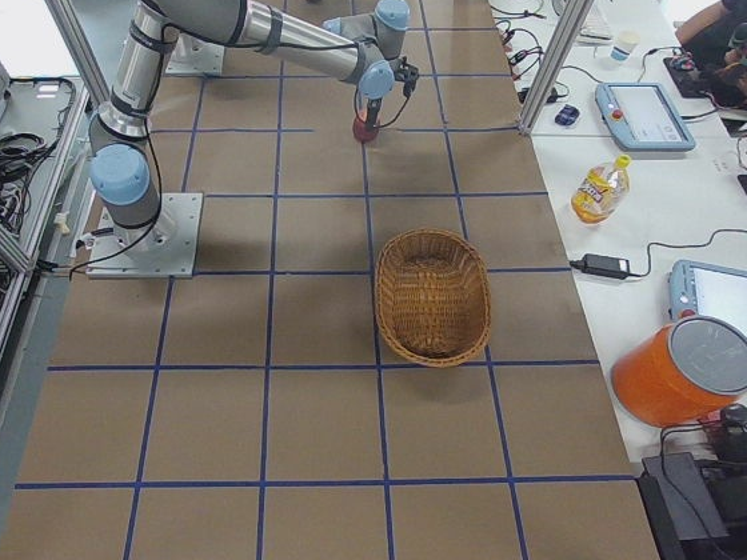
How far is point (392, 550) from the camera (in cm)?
88.7
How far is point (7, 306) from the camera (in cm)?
188.4
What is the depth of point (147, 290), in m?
1.158
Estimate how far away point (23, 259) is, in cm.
195.9
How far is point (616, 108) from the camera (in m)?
1.517
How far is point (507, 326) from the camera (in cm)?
110.7
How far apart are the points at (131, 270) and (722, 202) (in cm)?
160.0
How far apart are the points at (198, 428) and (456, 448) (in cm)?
52.1
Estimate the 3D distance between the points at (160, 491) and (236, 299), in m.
0.435
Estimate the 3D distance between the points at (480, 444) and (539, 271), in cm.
45.5
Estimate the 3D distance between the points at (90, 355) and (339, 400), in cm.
55.3
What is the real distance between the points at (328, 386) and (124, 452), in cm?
42.8
